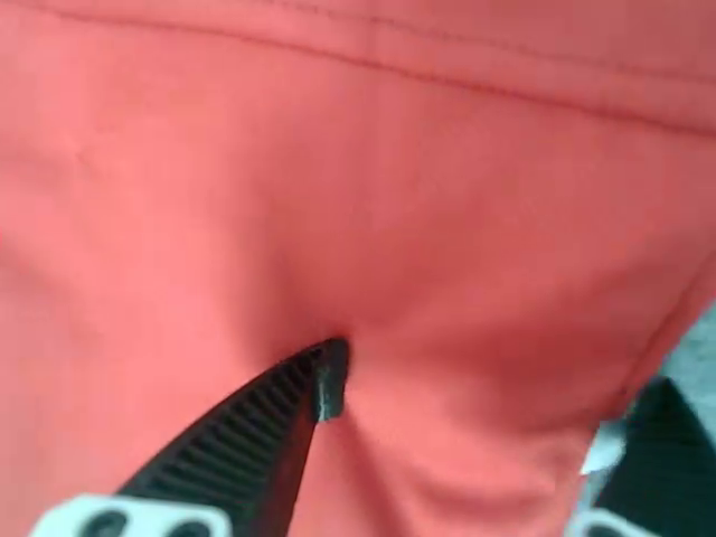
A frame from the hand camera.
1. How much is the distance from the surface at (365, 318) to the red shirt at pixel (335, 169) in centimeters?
3.7 cm
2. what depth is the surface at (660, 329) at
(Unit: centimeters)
10.5 cm
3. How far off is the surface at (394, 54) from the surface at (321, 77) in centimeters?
1.6 cm
